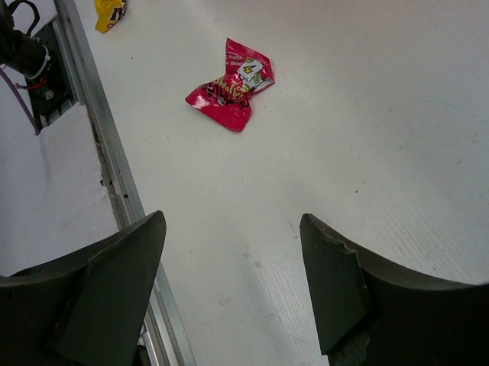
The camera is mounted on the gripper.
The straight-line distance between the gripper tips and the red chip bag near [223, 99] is 24.4 centimetres.
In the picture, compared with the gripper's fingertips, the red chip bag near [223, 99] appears higher.
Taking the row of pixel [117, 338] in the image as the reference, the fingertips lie above it.
